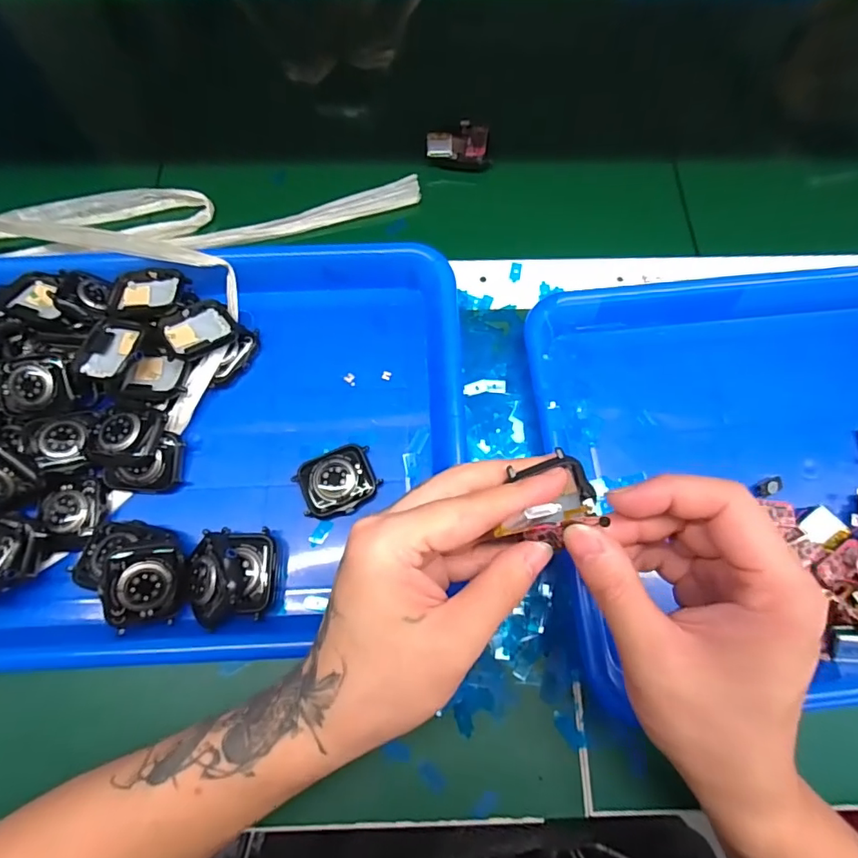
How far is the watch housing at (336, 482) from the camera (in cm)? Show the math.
Endpoints: (305, 513), (381, 480)
Real span ≈ 5.0 cm
Apparent span = √((381 − 305)² + (513 − 480)²) = 83 px
Focal length ≈ 500 px
Distance = focal length × real span ÷ apparent span = 500 × 5.0 ÷ 83 = 30.1 cm
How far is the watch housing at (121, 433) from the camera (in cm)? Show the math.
Endpoints: (89, 437), (162, 436)
Real span ≈ 4.3 cm
Apparent span = √((162 − 89)² + (437 − 436)²) = 73 px
Distance = focal length × real span ÷ apparent span = 500 × 4.3 ÷ 73 = 29.5 cm
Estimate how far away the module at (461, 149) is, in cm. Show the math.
Endpoints: (426, 146), (488, 146)
Real span ≈ 5.0 cm
Apparent span = 488 − 426 = 62 px
Distance = focal length × real span ÷ apparent span = 500 × 5.0 ÷ 62 = 40.3 cm
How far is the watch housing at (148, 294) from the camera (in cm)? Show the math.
Endpoints: (109, 298), (184, 289)
Real span ≈ 4.9 cm
Apparent span = √((184 − 109)² + (298 − 289)²) = 76 px
Distance = focal length × real span ÷ apparent span = 500 × 4.9 ÷ 76 = 32.2 cm
